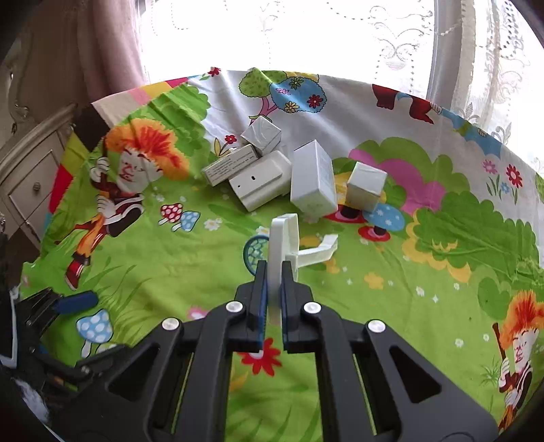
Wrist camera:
What's the z-distance of the small cube @ (366, 185) from the camera (centimeters)? Round it. approx. 21 cm
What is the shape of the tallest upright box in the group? It is a rectangular prism that is taller than it is wide.
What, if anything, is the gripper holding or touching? A thin white object
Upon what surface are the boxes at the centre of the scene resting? The boxes are resting on a green fabric printed with cartoon figures and flowers.
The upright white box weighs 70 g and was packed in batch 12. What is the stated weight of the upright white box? 70 g
